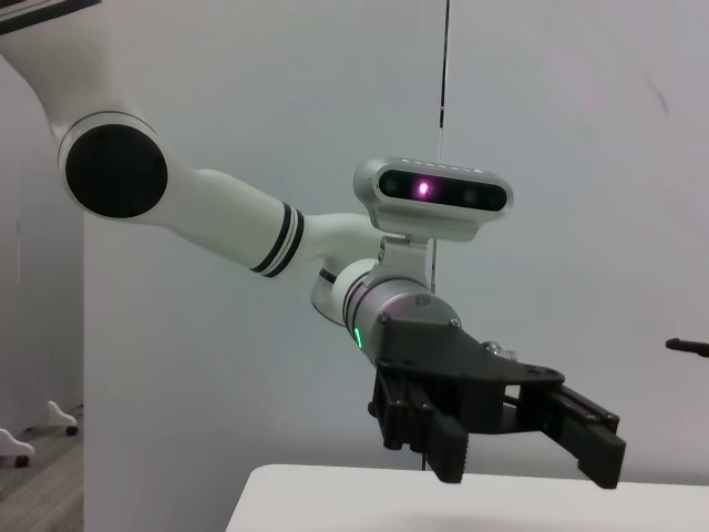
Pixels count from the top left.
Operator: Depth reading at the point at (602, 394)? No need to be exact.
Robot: 770 millimetres
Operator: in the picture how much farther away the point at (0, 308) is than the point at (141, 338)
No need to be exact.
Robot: 2405 millimetres
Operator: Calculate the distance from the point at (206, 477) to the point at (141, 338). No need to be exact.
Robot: 183 millimetres
